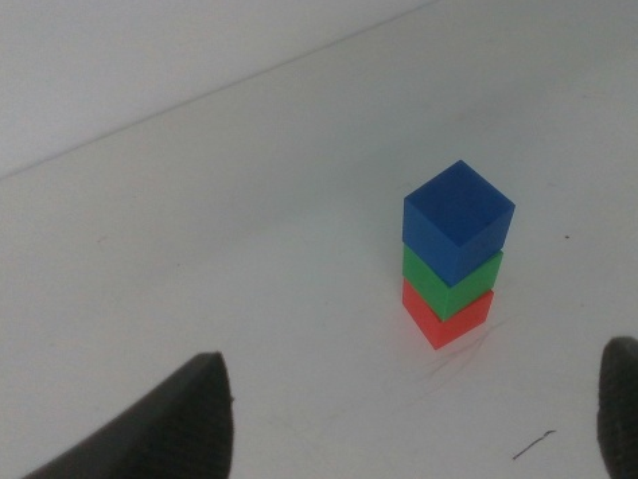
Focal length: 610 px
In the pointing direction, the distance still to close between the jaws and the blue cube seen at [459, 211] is 24.8 cm.
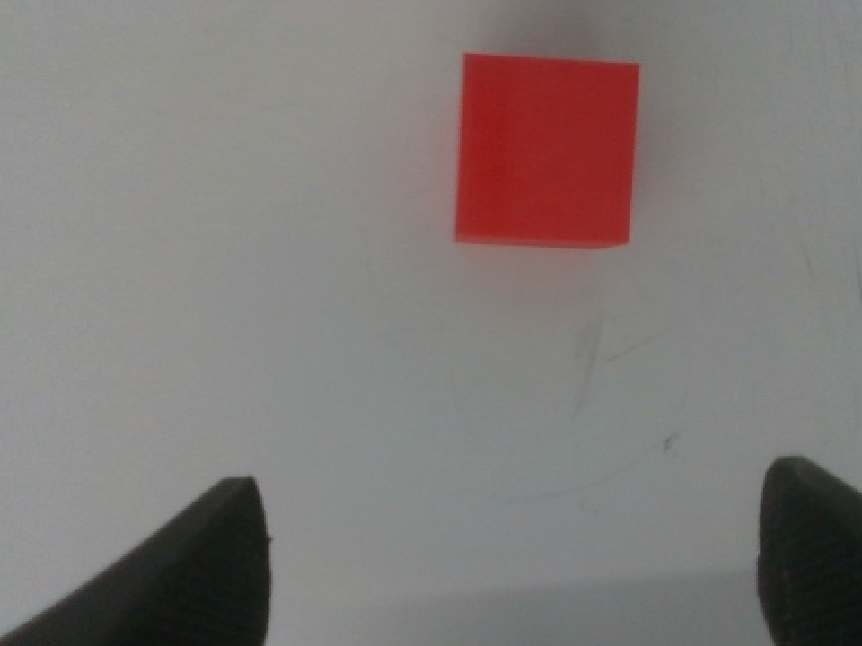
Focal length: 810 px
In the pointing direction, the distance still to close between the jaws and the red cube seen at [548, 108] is 12.2 cm.
